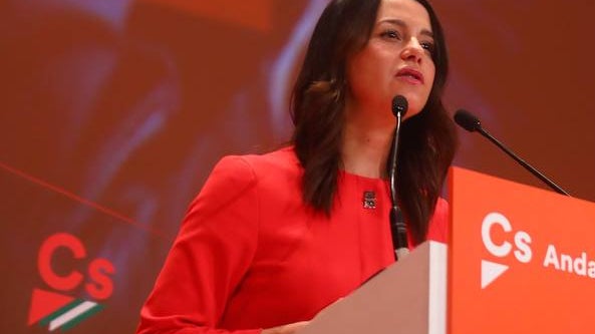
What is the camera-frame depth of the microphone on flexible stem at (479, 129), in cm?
519.9
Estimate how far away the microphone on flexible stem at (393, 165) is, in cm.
517.6
